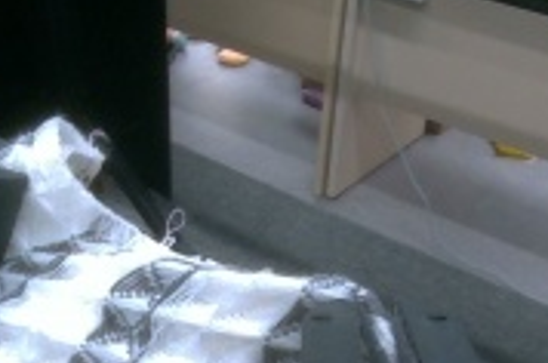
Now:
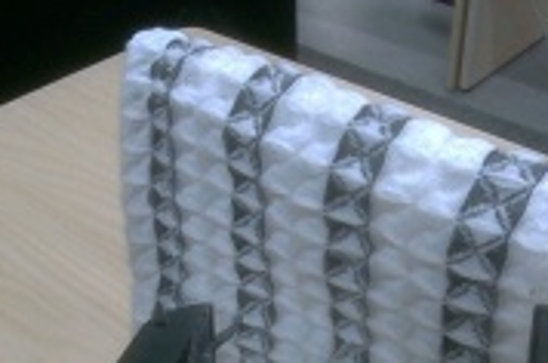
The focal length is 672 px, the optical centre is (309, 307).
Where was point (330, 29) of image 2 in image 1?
[207, 127]
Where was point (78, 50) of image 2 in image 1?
out of view
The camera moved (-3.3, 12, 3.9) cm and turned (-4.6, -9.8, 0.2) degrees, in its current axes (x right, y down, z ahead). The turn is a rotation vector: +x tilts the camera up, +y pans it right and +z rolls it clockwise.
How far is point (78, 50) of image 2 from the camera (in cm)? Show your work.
Match in image 1: out of view, so can't triangulate
Estimated depth ≈ 129.1 cm
